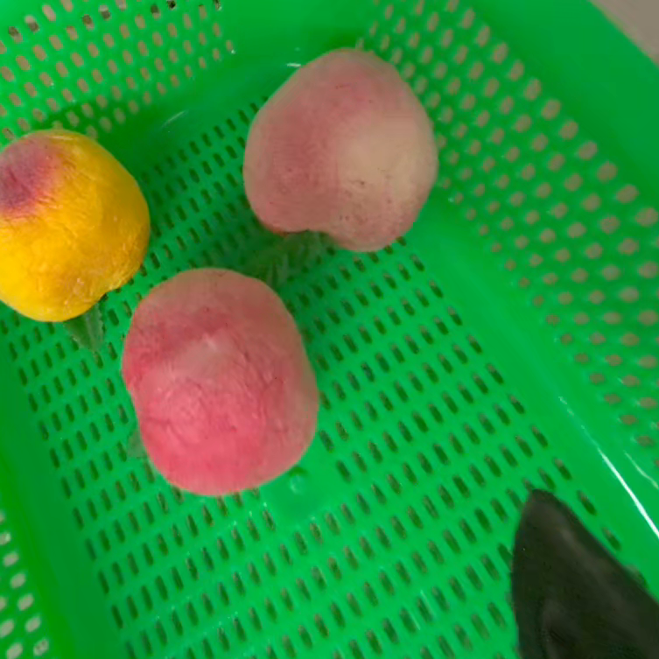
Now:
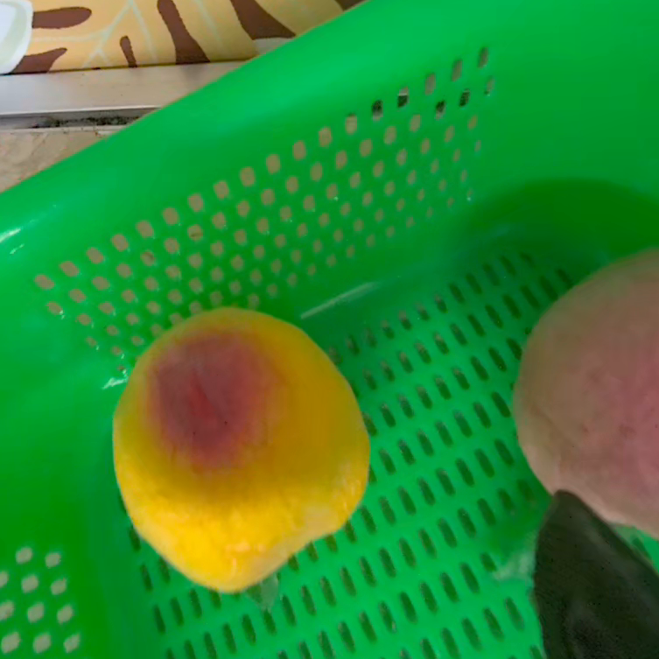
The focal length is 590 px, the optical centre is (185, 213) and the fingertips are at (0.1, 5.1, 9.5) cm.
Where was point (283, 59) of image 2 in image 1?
out of view
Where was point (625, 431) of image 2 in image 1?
[274, 154]
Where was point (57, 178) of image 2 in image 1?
out of view
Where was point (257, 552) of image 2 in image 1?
[55, 272]
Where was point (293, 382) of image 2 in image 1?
[75, 163]
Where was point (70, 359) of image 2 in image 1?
out of view
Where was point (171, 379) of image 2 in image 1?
out of view
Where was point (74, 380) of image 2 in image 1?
out of view
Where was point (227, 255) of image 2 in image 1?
[43, 96]
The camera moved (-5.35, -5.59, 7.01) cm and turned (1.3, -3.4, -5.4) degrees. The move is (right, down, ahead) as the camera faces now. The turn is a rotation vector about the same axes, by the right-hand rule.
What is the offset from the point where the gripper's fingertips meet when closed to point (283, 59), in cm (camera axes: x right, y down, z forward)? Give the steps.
Match in image 1: out of view, so can't triangulate
Depth ≈ 13.9 cm
Right of the camera ≈ 2.3 cm
Down from the camera ≈ -3.4 cm
Offset = (right, down, depth) − fingertips = (2.3, -3.4, 13.9) − (0.1, 5.1, 9.5) = (2.2, -8.5, 4.4) cm
If I closed now, would that point be between the fingertips? no
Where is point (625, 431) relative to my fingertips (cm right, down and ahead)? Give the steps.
Match in image 1: (274, 154)
Lens distortion: small
Without the rotation = (274, 154) rotated by (-1.3, 3.4, 5.4) degrees = (315, 177)
Parallax in x = 315 − 625 = -310 px
Pixels from centre = 315 − 185 = 130 px
Depth = (focal length × move right − pixels from centre × move ahead) ÷ parallax = (590 × (-5.35) − 130 × 7.01) ÷ (-310) = (-3156.5 − 911.3) ÷ (-310) = -4067.8 ÷ (-310) = 13.1 cm
Right of the camera ≈ 9.8 cm
Down from the camera ≈ 4.5 cm
Offset = (right, down, depth) − fingertips = (9.8, 4.5, 13.1) − (0.1, 5.1, 9.5) = (9.7, -0.6, 3.6) cm
If I closed now, would that point be between the fingertips? no
